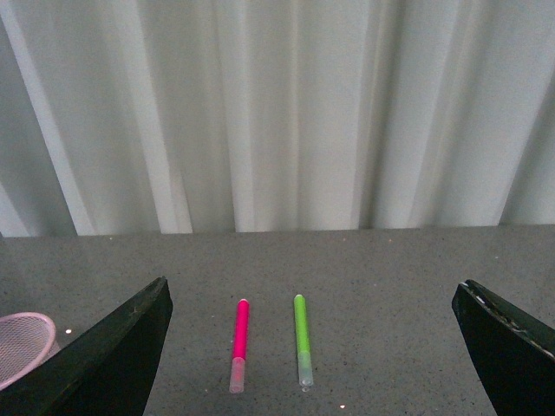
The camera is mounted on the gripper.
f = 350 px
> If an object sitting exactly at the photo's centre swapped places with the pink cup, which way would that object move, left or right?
left
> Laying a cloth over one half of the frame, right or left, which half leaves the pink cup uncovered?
right
